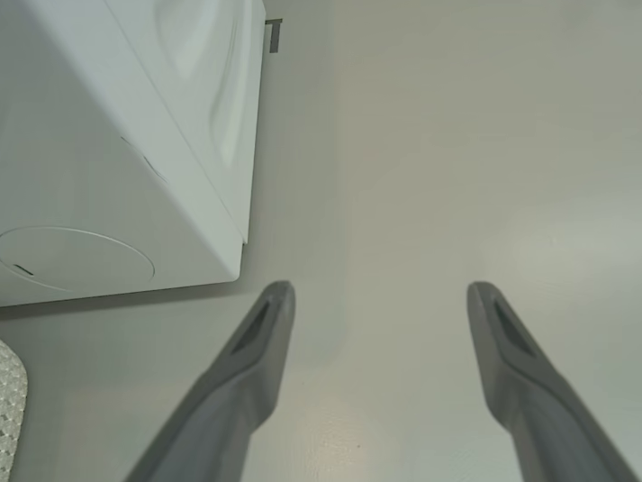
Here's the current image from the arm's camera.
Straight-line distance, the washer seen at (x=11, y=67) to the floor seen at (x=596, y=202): 0.467 m.
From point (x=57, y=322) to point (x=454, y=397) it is 0.374 m.
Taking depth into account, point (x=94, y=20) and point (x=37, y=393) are 0.324 m apart.
